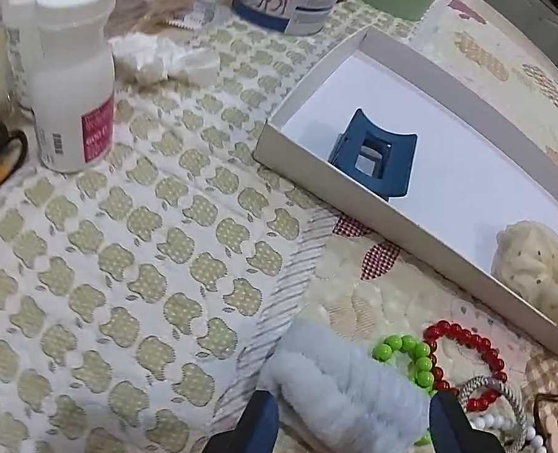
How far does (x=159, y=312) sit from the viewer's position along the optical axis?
0.182m

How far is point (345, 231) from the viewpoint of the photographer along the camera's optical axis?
9.37 inches

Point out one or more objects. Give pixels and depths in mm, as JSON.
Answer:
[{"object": "fluffy pale blue scrunchie", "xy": [349, 413], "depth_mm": 145}, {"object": "white tray", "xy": [417, 233], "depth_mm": 220}]

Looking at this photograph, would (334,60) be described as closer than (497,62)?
Yes

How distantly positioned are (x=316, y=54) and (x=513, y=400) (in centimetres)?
33.1

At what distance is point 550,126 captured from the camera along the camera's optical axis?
46.6 cm

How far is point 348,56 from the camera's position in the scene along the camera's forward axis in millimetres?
343

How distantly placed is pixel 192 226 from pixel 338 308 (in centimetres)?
9.5

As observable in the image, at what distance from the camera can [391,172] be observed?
23.6 cm

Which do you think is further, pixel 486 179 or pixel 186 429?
pixel 486 179

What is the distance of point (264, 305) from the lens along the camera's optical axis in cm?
19.9

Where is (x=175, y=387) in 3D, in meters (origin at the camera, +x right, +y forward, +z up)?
(-0.052, 0.166, -0.073)

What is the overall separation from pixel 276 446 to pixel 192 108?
21.7 cm

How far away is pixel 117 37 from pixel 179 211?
15.1cm

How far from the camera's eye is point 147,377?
16.4cm

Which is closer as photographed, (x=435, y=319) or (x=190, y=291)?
(x=190, y=291)

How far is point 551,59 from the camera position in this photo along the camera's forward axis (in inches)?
97.71

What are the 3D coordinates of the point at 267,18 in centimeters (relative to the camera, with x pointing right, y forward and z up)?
(-2.0, 32.7, 19.9)
